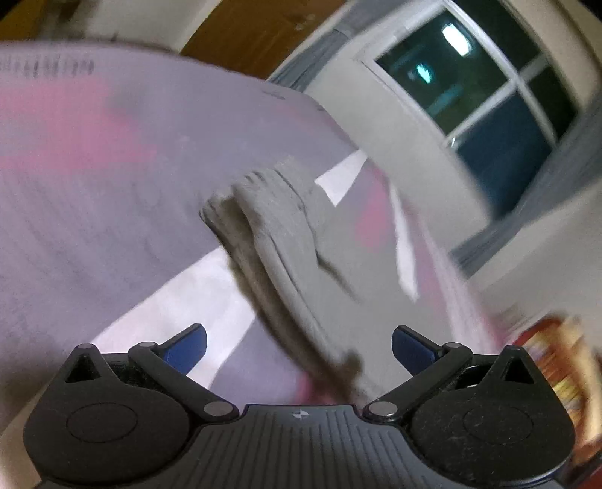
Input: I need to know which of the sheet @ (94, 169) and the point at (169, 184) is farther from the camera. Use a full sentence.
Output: Between the point at (169, 184) and the sheet @ (94, 169), the one that lies farther from the camera is the point at (169, 184).
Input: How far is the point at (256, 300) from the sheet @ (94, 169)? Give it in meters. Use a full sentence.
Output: The distance from the point at (256, 300) to the sheet @ (94, 169) is 0.143 m.
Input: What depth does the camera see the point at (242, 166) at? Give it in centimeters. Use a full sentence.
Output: Looking through the camera, the point at (242, 166) is about 27.5 cm away.
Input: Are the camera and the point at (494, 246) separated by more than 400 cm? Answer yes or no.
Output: no
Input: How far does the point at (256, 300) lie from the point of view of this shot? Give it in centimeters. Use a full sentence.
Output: From the lens, the point at (256, 300) is about 18.6 cm away.
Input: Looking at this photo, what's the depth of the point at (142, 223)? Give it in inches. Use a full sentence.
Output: The camera sees the point at (142, 223) at a depth of 5.7 in.
